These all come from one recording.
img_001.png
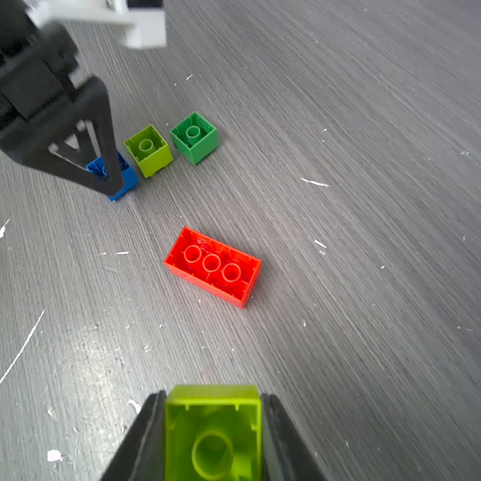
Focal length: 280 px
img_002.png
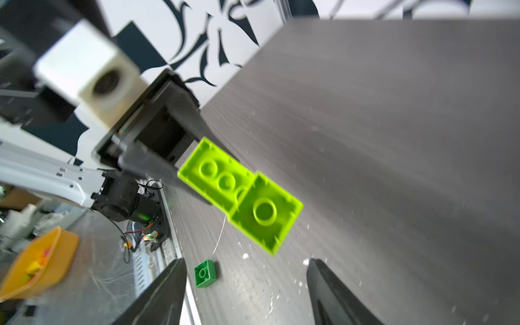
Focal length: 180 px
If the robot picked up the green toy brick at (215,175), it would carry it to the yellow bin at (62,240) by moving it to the left in the frame.
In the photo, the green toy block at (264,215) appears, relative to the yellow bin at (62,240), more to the right.
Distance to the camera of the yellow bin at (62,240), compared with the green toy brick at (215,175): farther.
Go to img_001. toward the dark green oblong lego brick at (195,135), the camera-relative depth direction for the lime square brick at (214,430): farther
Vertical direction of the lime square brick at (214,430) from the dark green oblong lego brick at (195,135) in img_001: down
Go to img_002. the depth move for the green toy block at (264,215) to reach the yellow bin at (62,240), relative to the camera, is farther
